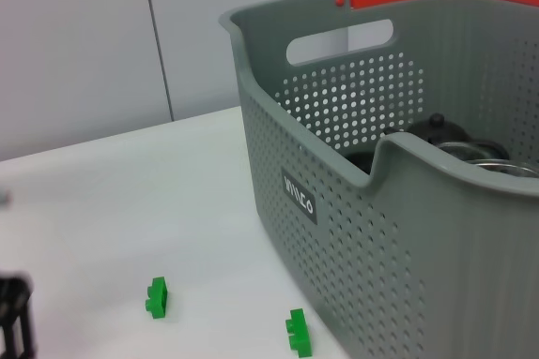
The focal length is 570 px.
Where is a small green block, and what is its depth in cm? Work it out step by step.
Position in the image: (156, 304)
Edge pixels: (154, 318), (158, 278)
Size in the image = √((158 − 154)² + (318 − 278)²) = 40 px
True size ≈ 3.2 cm
Distance from the camera = focal length × true size / size in the image = 570 × 3.2 / 40 = 45.6 cm
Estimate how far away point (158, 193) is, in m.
0.604
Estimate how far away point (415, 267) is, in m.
0.265
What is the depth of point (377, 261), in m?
0.298
